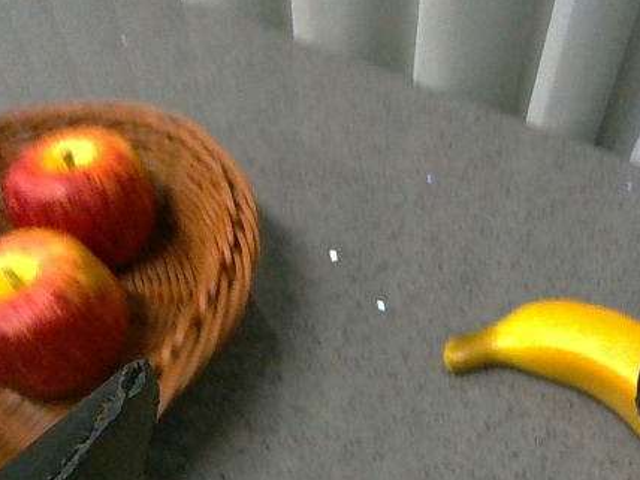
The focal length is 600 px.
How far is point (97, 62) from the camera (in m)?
0.57
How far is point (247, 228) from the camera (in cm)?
28.2
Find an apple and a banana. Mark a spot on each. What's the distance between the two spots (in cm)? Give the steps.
Apple: at (80, 180), depth ≈ 29.6 cm
Banana: at (588, 347), depth ≈ 26.6 cm
Gap in the image plane ≈ 25.3 cm
Depth gap = 29.6 − 26.6 = 3.0 cm
Distance = √(gap in the image plane² + depth gap²) = √(25.3² + 3.0²) = 25.5 cm
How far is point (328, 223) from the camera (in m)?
0.39
